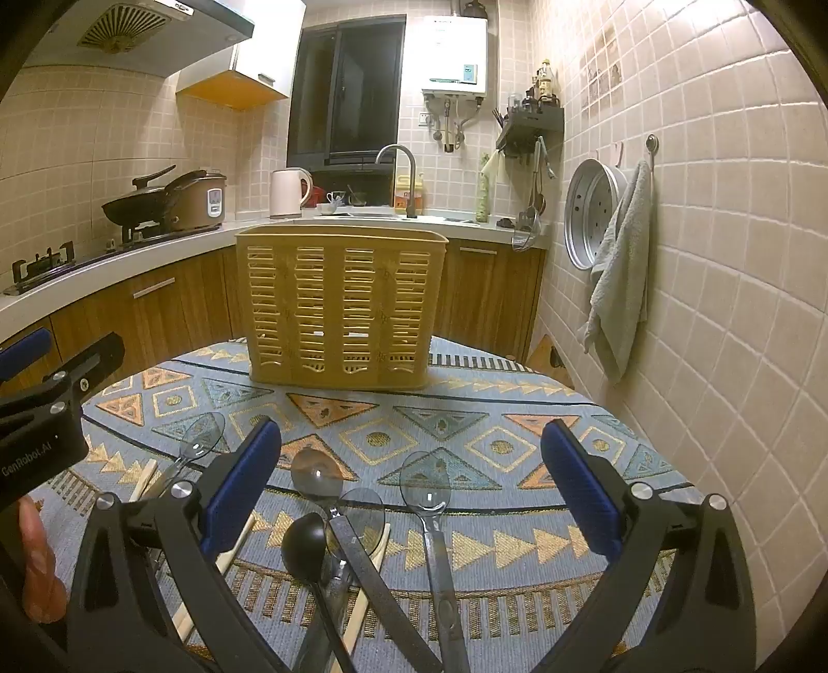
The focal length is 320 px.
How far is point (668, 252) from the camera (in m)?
0.393
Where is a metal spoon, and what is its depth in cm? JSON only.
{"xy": [316, 474], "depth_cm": 20.4}
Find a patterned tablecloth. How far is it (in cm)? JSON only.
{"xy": [466, 425], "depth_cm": 27.4}
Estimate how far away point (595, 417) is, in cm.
28.9
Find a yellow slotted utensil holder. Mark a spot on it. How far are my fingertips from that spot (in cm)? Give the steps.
Where the fingertips would meet: pixel (416, 425), depth ≈ 12.9 cm
Yellow slotted utensil holder: pixel (342, 311), depth ≈ 27.2 cm
Ahead = object depth - fingertip depth = 27.2 - 12.9 = 14.3 cm
Right of the fingertips ≈ -6.3 cm
Down from the fingertips ≈ -5.9 cm
Straight-line distance = √(ahead² + right² + down²) = √(14.3² + (-6.3)² + (-5.9)²) = 16.7 cm
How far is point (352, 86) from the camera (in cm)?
146.7
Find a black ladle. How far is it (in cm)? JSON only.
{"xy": [306, 544], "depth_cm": 13.1}
